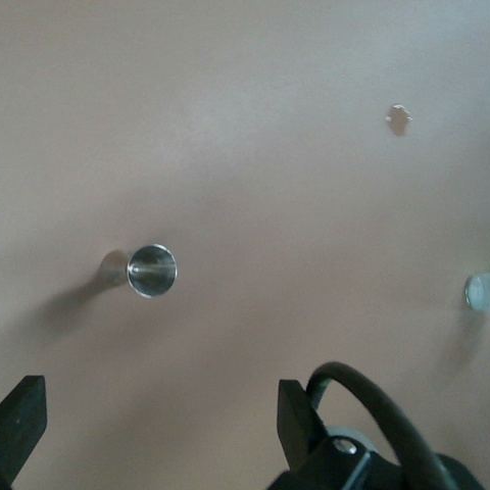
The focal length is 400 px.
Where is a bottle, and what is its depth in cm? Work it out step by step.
Location: (487, 291)
Edges: (486, 273), (486, 311)
Span in the image = 311 - 273 = 38 px
Physical span ≈ 7.3 cm
Distance from the camera = focal length × physical span / span in the image = 400 × 7.3 / 38 = 76.8 cm
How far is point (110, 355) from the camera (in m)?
0.458
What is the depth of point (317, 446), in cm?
10.7
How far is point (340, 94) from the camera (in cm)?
62.9
